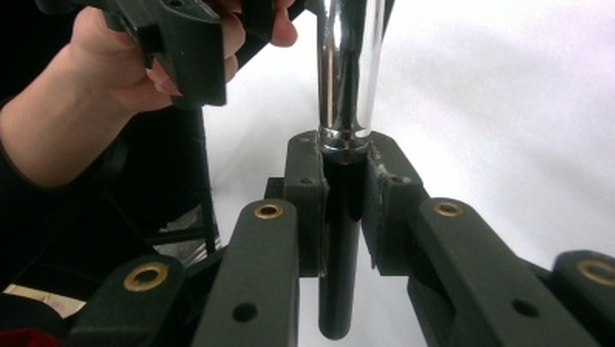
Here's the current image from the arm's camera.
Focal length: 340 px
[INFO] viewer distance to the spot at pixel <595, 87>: 165 mm.
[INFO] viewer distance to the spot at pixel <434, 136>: 208 mm.
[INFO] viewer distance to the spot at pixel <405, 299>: 165 mm.
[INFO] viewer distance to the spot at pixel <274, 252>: 61 mm.
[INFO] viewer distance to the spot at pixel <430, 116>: 220 mm.
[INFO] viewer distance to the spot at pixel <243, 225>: 68 mm.
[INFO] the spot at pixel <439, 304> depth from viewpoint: 68 mm.
